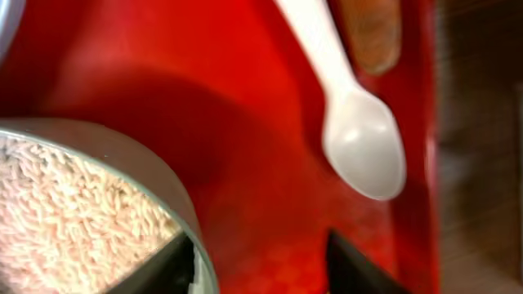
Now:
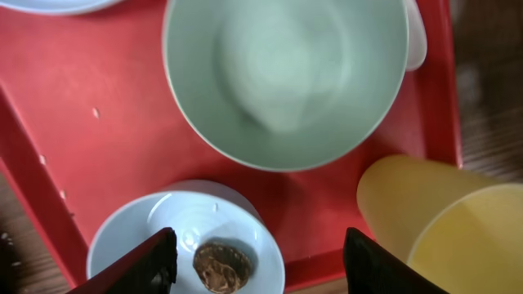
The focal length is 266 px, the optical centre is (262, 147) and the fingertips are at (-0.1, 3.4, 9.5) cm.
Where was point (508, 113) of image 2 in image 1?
[488, 214]
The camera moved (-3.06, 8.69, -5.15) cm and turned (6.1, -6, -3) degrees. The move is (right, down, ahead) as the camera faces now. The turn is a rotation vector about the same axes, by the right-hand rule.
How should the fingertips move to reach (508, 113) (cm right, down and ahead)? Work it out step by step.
In image 1: (488, 214)
Lens distortion: small
With the camera's turn undone = (488, 214) rotated by (-6.1, 6, 3) degrees = (546, 269)
Shift in y = 269 - 113 = 156 px
Pixels from centre = 269 - 147 = 122 px
Depth = (focal length × move down - pixels from centre × move ahead) / shift = (266 × 8.69 - 122 × (-5.15)) / 156 = (2311.54 - (-628.3)) / 156 = 2939.84 / 156 = 18.8 cm
Right of the camera ≈ 17.7 cm
Down from the camera ≈ -2.4 cm
From the fingertips = (right, down, depth) - fingertips = (17.7, -2.4, 18.8) - (-0.1, 3.4, 9.5) = (17.8, -5.8, 9.3) cm
Between the fingers? no
